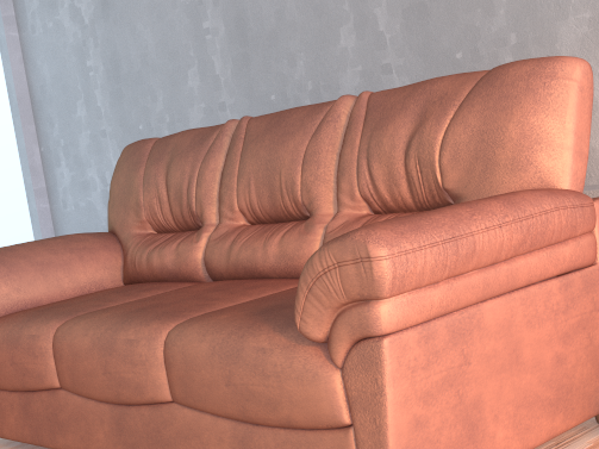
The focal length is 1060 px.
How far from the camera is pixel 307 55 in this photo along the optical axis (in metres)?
4.56

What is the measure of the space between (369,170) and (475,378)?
2.84ft

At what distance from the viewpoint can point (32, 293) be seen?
11.9 feet

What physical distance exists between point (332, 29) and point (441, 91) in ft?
5.25

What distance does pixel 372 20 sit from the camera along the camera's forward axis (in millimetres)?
4271

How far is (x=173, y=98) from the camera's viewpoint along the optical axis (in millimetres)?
5291

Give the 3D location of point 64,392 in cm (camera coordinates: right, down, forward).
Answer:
(-69, 49, 308)

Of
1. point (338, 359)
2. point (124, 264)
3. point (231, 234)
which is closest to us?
point (338, 359)

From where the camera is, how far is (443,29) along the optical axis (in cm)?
403

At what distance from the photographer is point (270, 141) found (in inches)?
132

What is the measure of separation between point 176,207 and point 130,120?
79.3 inches

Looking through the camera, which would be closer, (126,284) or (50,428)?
(50,428)

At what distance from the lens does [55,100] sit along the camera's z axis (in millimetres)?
6098

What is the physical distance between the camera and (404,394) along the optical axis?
2152 mm

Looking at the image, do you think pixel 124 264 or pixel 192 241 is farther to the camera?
pixel 124 264

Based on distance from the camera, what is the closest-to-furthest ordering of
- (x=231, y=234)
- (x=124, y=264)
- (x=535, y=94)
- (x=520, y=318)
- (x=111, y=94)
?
(x=520, y=318)
(x=535, y=94)
(x=231, y=234)
(x=124, y=264)
(x=111, y=94)

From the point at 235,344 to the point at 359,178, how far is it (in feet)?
2.60

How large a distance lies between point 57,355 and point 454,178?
4.07 feet

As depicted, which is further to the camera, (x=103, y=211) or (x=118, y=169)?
(x=103, y=211)

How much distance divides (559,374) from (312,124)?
1.13m

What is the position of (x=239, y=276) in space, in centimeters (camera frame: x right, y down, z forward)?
(-19, 16, 332)

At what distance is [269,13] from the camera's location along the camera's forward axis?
4686 millimetres

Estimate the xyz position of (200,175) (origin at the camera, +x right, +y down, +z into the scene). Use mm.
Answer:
(-338, -167, 3593)
